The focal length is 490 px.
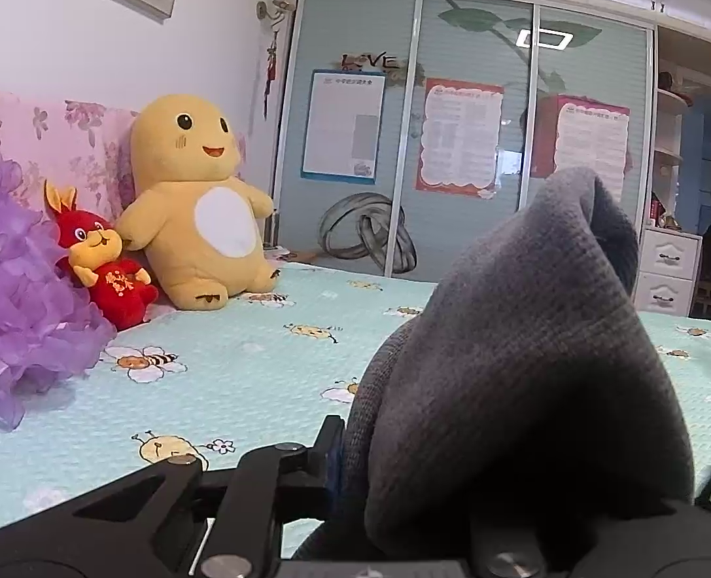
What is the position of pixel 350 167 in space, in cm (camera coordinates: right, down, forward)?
(-3.0, -64.0, 253.8)

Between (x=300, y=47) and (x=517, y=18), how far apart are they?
3.892 feet

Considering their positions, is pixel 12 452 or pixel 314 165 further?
pixel 314 165

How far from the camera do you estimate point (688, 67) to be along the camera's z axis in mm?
2361

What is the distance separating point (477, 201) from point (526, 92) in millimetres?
641

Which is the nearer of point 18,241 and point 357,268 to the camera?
point 18,241

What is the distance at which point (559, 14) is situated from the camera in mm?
2132

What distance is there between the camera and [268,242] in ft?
7.47

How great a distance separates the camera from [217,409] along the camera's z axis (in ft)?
2.18

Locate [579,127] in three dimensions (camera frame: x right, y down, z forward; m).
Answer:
(1.140, -0.841, 2.232)

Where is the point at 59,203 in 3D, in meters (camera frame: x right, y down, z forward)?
(-0.662, -0.196, 0.937)

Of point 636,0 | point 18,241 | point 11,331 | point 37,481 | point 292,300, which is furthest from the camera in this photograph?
point 636,0

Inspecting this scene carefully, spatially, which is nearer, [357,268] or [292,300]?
[292,300]

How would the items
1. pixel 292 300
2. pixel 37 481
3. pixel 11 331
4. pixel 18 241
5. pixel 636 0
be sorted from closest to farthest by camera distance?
pixel 37 481 < pixel 11 331 < pixel 18 241 < pixel 292 300 < pixel 636 0

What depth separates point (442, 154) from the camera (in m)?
2.44

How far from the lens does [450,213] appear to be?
8.143 feet

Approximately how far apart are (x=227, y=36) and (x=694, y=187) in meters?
4.48

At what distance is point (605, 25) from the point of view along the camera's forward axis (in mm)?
2082

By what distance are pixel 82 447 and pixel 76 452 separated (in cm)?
1.2

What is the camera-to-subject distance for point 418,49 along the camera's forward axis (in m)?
2.35

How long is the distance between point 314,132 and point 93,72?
1.49 m

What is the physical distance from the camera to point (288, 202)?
2.64 metres

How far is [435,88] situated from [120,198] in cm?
178.0
